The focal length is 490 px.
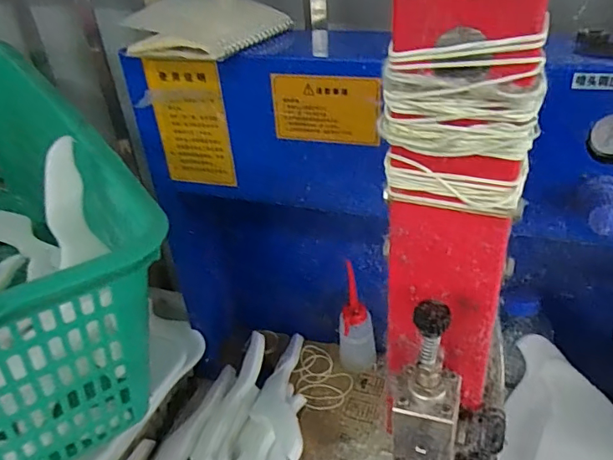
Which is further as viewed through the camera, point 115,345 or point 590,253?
point 590,253

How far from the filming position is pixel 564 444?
493mm

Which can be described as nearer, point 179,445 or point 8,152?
point 179,445

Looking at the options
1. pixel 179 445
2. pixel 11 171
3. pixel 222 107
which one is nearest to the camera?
pixel 222 107

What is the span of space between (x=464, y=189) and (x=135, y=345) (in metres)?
0.327

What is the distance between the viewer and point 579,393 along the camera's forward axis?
503mm

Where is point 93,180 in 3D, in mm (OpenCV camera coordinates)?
(-199, -46, 466)

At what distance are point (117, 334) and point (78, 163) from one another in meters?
0.165

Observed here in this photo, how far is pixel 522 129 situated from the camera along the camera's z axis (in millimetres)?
202

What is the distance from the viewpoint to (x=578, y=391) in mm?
505

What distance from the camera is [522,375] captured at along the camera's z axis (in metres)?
0.543

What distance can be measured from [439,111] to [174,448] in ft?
1.774

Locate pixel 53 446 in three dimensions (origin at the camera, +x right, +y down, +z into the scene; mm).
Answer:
(-220, 188, 434)

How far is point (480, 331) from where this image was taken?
10.36 inches

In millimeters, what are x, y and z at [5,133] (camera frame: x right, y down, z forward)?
(-439, -141, 735)

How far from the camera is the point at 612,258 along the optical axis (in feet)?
1.752

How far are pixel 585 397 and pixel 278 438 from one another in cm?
33.3

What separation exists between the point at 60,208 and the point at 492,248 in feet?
1.199

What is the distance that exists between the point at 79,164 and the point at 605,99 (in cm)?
44.6

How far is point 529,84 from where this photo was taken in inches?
7.64

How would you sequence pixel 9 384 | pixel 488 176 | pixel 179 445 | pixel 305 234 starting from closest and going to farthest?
pixel 488 176 < pixel 9 384 < pixel 179 445 < pixel 305 234

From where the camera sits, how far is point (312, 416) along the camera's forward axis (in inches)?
25.16

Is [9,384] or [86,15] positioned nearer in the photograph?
[9,384]
